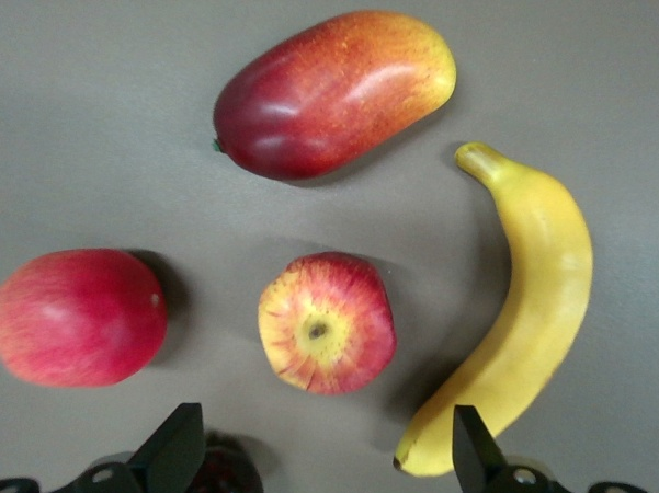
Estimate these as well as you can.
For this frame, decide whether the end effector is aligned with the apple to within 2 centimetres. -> No
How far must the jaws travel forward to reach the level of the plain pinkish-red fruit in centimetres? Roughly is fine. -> Approx. 4 centimetres
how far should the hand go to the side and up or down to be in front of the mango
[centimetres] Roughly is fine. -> 0 centimetres to the right, 14 centimetres up
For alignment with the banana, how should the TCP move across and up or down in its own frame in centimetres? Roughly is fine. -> 10 centimetres to the right, 3 centimetres up
